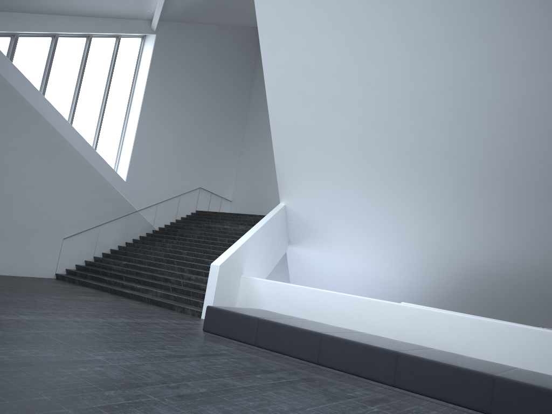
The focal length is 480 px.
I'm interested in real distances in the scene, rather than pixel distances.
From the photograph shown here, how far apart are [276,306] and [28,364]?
7.61 meters

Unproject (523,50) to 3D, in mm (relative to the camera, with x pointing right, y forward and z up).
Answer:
(4267, 8235, 2688)

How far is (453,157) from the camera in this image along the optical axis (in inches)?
419

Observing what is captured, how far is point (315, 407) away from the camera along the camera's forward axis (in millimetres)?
4968

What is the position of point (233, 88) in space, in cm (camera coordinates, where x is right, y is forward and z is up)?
(-220, 2459, 612)

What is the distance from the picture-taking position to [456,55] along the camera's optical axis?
911cm

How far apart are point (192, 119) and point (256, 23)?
7776 mm

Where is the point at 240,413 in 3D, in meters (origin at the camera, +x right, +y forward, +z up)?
(-0.32, 4.34, -1.87)

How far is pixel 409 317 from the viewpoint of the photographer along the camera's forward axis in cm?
989

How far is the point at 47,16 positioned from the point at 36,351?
1177cm

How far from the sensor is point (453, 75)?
940 centimetres

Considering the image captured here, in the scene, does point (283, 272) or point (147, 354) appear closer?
point (147, 354)

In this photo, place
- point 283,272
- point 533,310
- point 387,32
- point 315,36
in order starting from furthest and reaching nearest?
point 283,272
point 533,310
point 315,36
point 387,32

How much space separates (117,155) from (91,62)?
11.3ft

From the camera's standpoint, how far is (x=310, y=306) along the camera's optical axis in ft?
37.3

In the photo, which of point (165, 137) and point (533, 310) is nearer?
point (533, 310)

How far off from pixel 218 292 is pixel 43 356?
6.11 m

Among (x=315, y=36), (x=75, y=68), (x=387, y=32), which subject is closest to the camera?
(x=387, y=32)

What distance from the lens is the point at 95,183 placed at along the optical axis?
16.3 meters

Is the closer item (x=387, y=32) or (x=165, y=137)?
(x=387, y=32)

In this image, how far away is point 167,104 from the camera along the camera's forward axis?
64.3 ft

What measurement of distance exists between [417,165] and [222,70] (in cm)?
1447

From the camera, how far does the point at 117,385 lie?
4577mm
